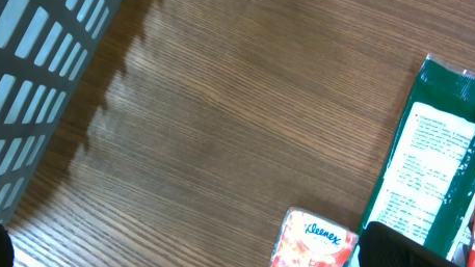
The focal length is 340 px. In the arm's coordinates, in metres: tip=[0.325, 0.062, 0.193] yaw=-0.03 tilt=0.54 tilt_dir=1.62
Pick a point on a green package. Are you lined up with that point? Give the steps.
Green package: at (458, 131)
Going straight down, the gripper lands at: (197, 180)
Error right in the picture ~ 0.217 m
Error up in the picture ~ 0.045 m
Picture right, in the arm's axes = (cos(yaw), sin(yaw)) = (cos(-0.03), sin(-0.03)) = (1.000, -0.030)
Picture up, in the arm's axes = (-sin(yaw), cos(yaw)) = (0.030, 1.000)
Move = error right * picture right + error up * picture up = 0.217 * (1.000, -0.030) + 0.045 * (0.030, 1.000) = (0.218, 0.038) m
New position = tip + move = (0.325, 0.062) + (0.218, 0.038) = (0.543, 0.100) m
Distance to move = sqrt(0.218**2 + 0.038**2) = 0.221 m
Lined up (within 0.02 m)? 0.221 >= 0.02, so no
